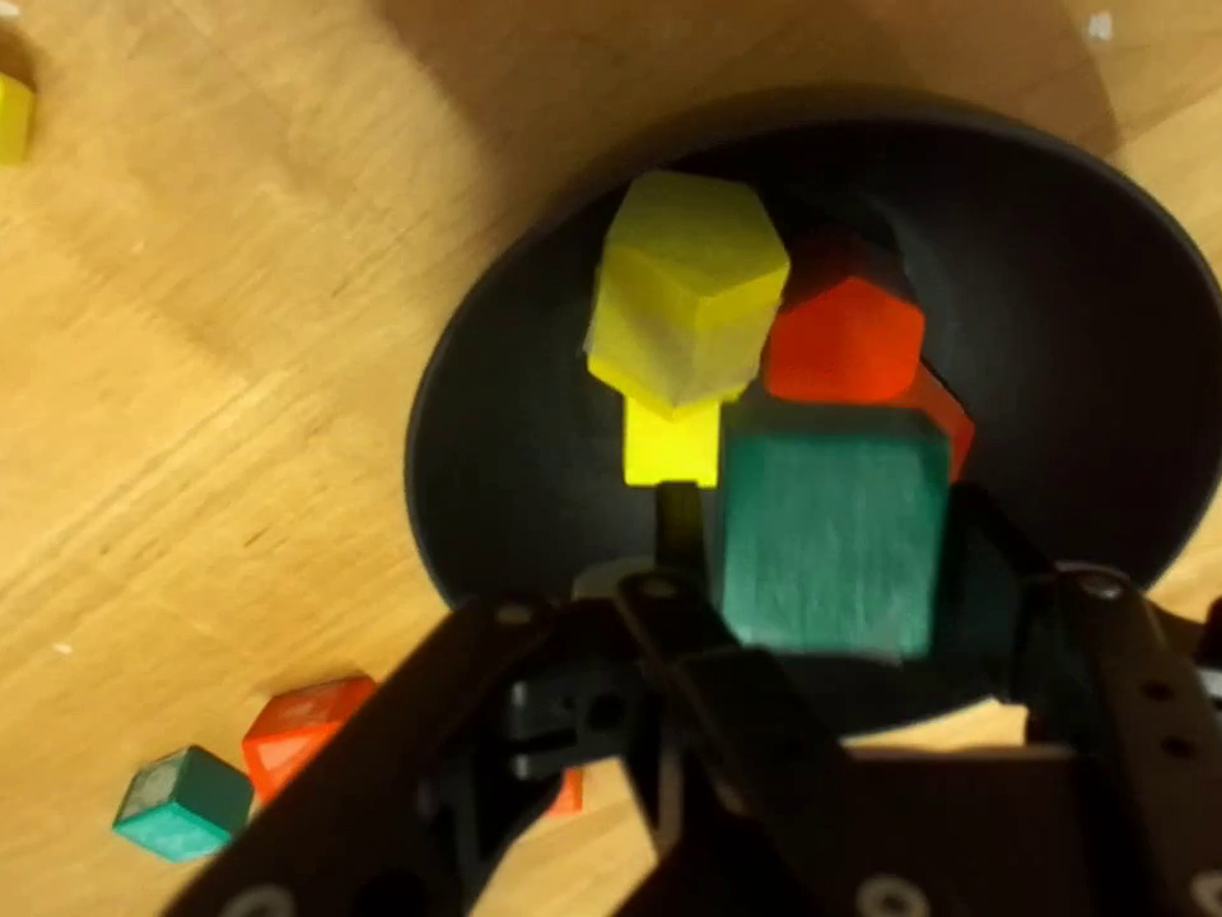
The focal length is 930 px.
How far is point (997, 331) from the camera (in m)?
0.237
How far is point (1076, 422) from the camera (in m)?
0.227
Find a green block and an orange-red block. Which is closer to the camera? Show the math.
Green block: at (834, 485), depth ≈ 16.0 cm
Orange-red block: at (302, 717), depth ≈ 31.9 cm
Depths: 16.0 < 31.9
Closer to the camera: green block
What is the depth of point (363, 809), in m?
0.085
